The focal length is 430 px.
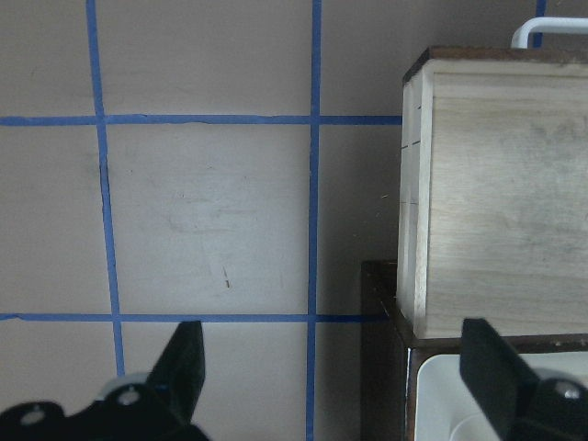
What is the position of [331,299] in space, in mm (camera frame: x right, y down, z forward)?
(36, 98, 521)

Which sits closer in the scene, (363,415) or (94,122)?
(94,122)

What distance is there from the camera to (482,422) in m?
0.24

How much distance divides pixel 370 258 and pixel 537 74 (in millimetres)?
261

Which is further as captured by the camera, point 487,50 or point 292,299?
point 292,299

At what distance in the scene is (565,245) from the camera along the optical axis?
0.38 m

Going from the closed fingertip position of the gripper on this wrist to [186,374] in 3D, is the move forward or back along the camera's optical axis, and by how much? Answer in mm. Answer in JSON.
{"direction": "back", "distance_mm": 35}

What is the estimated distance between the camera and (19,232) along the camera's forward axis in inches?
19.83

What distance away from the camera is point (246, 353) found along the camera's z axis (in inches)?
21.05

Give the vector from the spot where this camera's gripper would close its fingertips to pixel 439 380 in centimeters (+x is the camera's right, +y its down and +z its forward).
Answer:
(8.1, 6.9, 12.7)

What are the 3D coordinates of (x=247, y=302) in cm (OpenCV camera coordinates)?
(-6.5, 10.1, 52.2)

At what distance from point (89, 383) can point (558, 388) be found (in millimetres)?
577

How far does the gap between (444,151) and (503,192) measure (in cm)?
6.4

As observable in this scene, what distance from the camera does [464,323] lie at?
5.54 inches

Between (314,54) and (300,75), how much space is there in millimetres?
27

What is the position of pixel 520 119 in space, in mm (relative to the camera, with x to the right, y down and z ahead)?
(192, -87, 377)

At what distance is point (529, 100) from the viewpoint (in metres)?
0.38

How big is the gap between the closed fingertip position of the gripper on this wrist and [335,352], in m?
0.40

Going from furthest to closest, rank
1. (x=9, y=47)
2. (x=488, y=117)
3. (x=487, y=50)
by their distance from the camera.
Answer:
(x=9, y=47), (x=488, y=117), (x=487, y=50)

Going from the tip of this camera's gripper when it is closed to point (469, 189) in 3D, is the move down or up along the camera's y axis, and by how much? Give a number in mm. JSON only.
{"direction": "up", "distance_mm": 65}

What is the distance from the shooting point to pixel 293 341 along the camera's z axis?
532 mm

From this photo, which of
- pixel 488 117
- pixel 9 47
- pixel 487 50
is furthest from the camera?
pixel 9 47

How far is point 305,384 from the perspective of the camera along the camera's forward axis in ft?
1.78

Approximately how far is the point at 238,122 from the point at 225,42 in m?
0.09

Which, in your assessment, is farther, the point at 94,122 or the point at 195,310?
the point at 195,310

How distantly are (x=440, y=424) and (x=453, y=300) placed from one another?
14.1 cm

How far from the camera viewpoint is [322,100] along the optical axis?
18.74 inches
